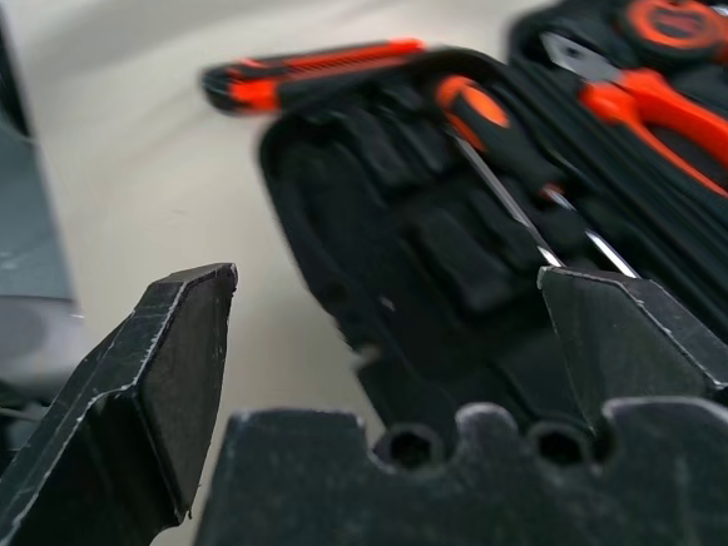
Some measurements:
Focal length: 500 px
<question>Quick one: the surface at <564, 323> or the surface at <506, 127>, which is farther out from the camera?</question>
<answer>The surface at <506, 127>.</answer>
<question>Estimate depth: the surface at <92, 148>.</question>
<answer>28.7cm.</answer>
<question>How much is the distance from the surface at <182, 380> to the surface at <40, 153>?</question>
<answer>28.9cm.</answer>
